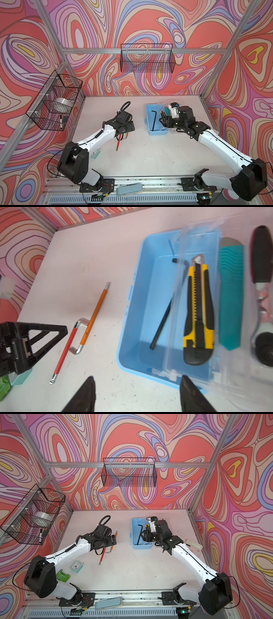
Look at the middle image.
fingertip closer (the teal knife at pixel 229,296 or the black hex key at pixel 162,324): the teal knife
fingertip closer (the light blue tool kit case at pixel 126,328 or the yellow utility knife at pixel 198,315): the yellow utility knife
